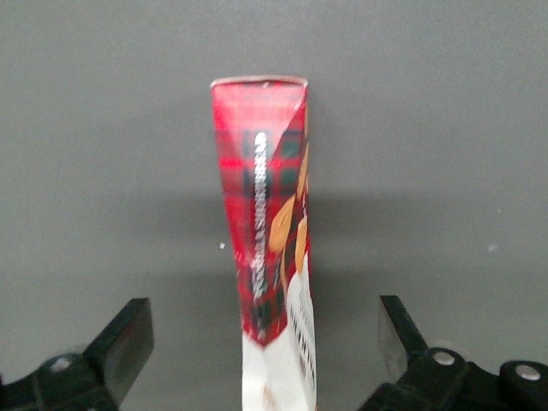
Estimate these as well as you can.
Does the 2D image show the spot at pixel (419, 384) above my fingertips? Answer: No
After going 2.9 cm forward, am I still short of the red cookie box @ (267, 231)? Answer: No
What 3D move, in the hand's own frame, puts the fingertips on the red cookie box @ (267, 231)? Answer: Right 0.2 cm; up 2.4 cm; forward 1.8 cm
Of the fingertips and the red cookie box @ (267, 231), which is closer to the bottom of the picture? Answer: The fingertips
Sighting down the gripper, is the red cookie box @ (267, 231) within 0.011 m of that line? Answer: No
